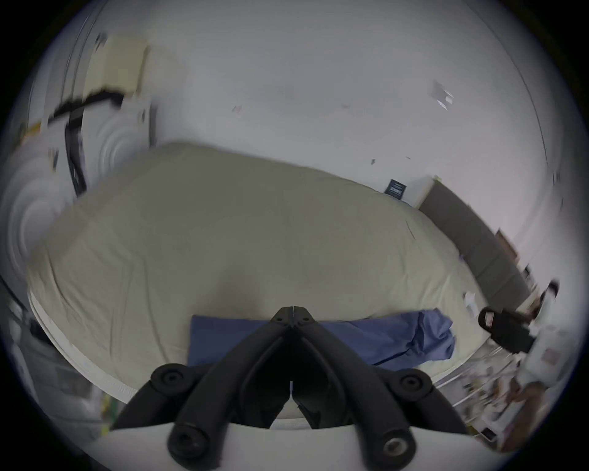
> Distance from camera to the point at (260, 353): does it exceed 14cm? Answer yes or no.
no
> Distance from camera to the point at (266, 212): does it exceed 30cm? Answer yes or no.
yes
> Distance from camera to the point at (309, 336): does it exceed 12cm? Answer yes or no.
no
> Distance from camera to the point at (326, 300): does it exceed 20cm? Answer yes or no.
yes
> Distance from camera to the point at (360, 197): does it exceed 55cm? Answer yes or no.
yes
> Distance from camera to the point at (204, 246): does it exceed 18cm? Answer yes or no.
yes
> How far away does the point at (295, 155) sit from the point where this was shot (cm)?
The point at (295, 155) sits about 108.0cm away.
